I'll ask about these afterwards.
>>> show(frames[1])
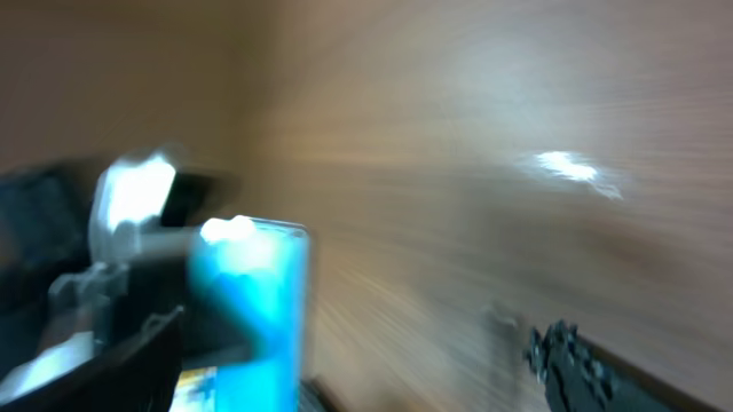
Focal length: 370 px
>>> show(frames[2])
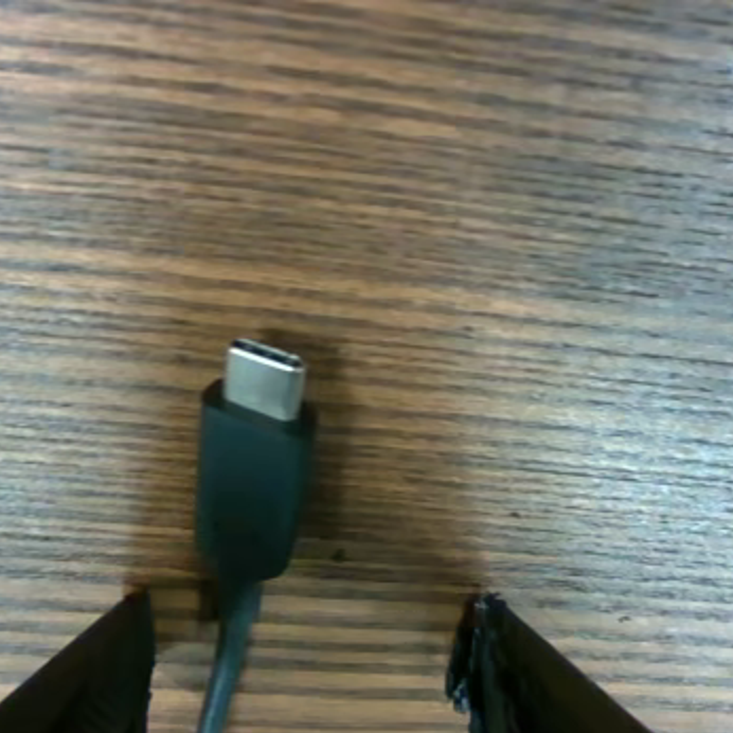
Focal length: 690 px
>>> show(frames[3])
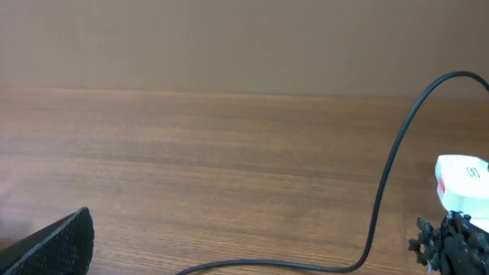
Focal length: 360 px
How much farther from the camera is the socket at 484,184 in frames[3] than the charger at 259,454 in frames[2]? 22.7 cm
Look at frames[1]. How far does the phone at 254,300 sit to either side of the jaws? 5.3 cm to the left
